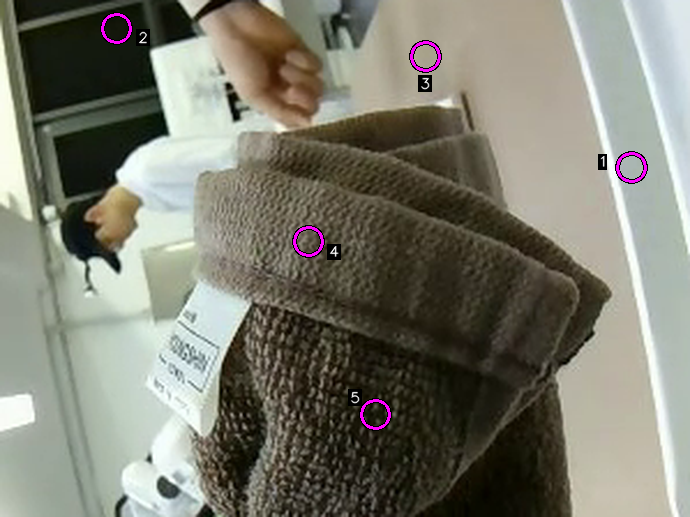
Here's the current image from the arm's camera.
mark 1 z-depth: 39 centimeters
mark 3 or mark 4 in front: Mark 4
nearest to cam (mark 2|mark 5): Mark 5
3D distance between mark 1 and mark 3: 41 centimeters
